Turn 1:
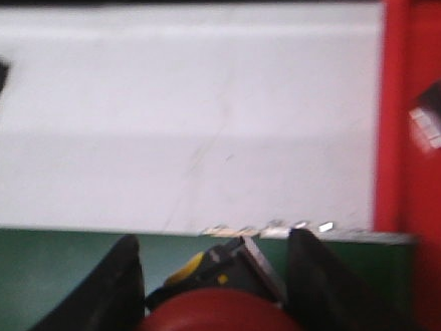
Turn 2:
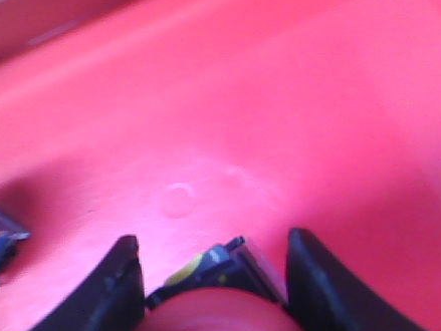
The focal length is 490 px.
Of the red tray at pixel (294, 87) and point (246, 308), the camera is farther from the red tray at pixel (294, 87).
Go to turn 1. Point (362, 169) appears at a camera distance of 32.9 cm.
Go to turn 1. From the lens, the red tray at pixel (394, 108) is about 30.7 cm away.
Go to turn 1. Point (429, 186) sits 31.5 cm from the camera.
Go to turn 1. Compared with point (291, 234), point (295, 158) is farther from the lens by 22.7 cm.
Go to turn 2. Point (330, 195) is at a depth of 21.1 cm.
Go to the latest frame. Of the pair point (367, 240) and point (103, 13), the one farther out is point (103, 13).
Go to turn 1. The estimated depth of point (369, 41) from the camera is 34.7 cm.
